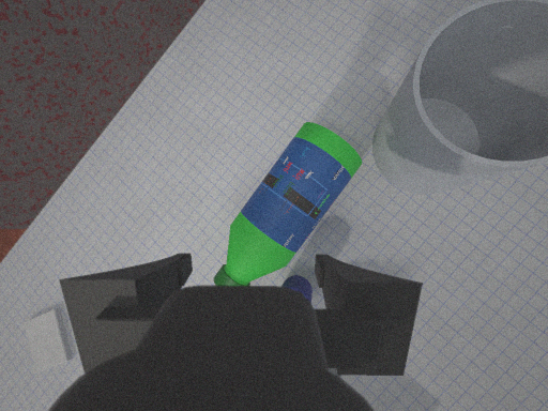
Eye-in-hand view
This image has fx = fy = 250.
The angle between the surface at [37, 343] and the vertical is 90 degrees.
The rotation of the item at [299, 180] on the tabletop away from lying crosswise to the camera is 53 degrees.
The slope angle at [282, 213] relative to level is 9 degrees.
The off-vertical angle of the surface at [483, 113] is 0 degrees.
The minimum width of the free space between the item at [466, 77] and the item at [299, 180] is 1.9 cm.
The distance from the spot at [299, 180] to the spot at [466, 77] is 15.1 cm.
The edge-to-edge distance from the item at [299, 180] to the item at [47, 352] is 20.2 cm.
